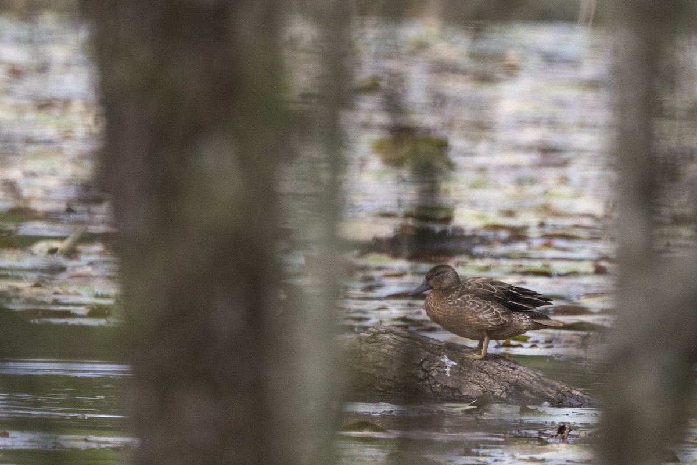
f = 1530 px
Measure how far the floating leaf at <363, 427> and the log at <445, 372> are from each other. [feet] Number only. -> 1.3
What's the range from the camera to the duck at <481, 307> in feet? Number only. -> 12.1
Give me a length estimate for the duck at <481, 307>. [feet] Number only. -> 1.2
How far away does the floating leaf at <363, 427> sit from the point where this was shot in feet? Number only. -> 10.7
